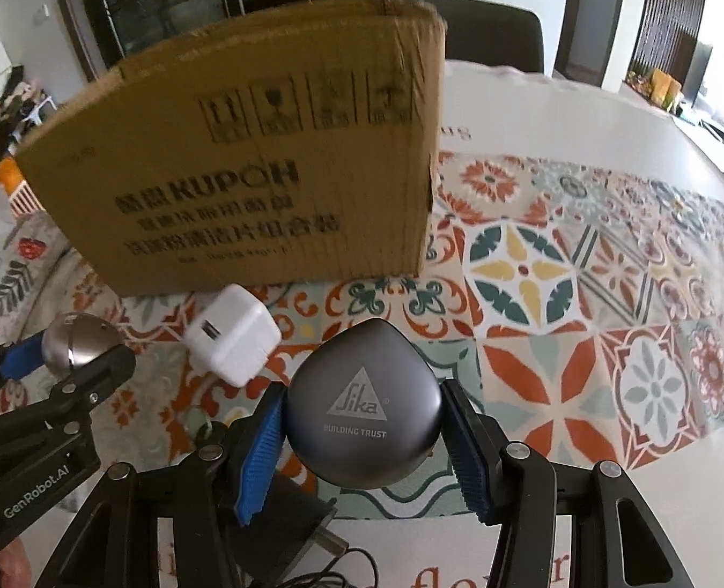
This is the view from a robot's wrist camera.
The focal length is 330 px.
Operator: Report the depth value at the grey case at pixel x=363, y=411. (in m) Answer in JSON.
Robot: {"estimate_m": 0.093}
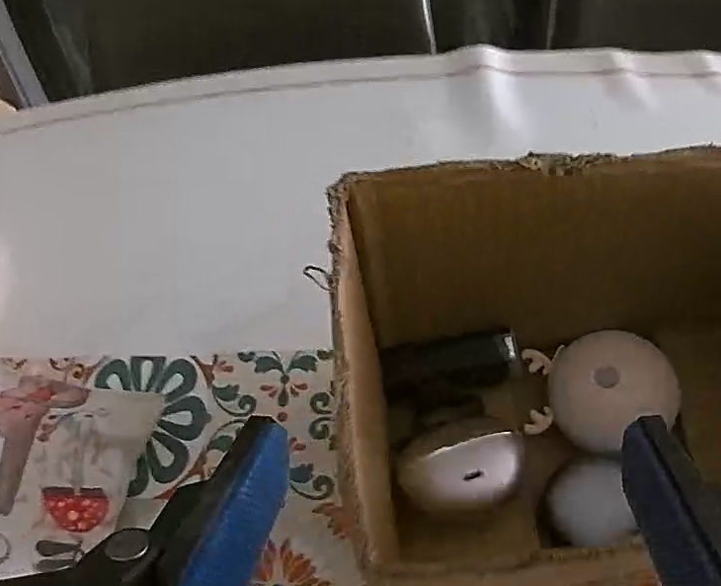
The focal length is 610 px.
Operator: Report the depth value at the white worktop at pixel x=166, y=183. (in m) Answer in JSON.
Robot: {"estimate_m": 0.466}
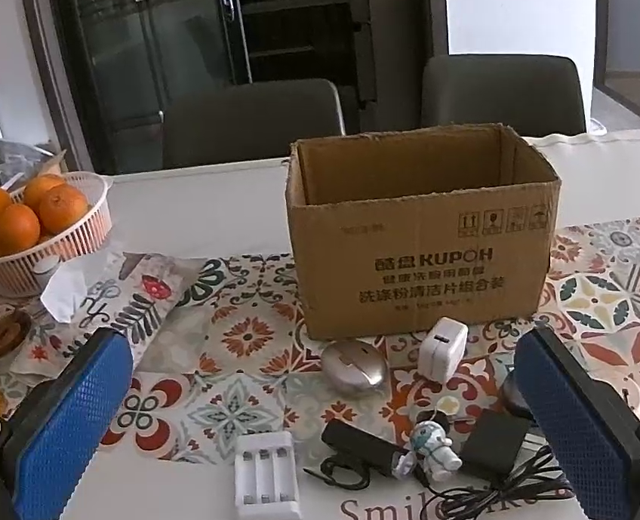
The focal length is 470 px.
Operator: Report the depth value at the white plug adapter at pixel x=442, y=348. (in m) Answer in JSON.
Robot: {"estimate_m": 0.370}
